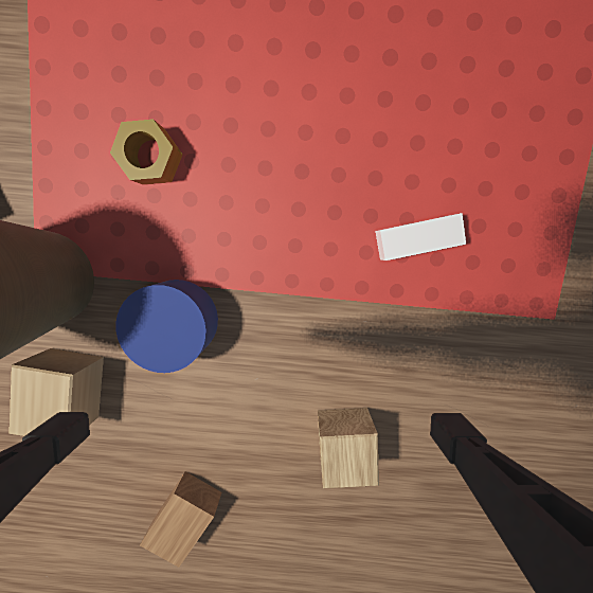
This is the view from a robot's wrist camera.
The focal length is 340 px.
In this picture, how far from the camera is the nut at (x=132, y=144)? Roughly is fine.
205 mm.

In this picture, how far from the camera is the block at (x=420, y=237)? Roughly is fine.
206 mm.

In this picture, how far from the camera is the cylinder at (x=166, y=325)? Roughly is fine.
201 mm.

